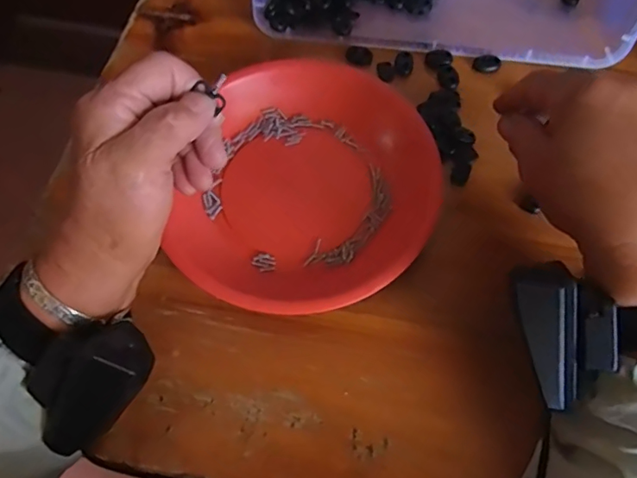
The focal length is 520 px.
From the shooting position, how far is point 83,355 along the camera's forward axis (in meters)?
0.235

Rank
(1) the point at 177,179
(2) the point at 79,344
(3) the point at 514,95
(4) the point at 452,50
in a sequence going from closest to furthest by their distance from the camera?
1. (2) the point at 79,344
2. (1) the point at 177,179
3. (3) the point at 514,95
4. (4) the point at 452,50

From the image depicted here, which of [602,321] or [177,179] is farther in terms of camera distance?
[177,179]

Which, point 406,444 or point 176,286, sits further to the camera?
point 176,286

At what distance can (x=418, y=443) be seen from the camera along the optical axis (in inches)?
11.97

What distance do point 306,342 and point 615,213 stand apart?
0.188 m

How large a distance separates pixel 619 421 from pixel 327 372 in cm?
15.8

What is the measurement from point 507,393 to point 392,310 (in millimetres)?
85

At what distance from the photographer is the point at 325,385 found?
1.051 feet

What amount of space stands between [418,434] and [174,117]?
0.732ft

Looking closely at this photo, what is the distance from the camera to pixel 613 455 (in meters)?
0.238

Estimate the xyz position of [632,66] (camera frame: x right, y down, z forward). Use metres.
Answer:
(0.256, -0.141, 0.422)

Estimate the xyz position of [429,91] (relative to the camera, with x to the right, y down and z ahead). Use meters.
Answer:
(0.091, -0.121, 0.425)

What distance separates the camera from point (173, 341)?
33.4cm

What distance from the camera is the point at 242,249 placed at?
0.357 m

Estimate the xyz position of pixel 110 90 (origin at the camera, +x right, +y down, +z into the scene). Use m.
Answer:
(-0.097, -0.069, 0.241)

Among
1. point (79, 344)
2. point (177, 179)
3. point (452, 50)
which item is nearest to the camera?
point (79, 344)

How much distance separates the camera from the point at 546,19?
0.450m

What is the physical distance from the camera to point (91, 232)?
24.3cm

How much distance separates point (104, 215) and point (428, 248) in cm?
21.3

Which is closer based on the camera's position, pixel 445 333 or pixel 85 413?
pixel 85 413

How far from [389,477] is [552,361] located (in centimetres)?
11.7

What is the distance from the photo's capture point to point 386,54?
0.429 meters
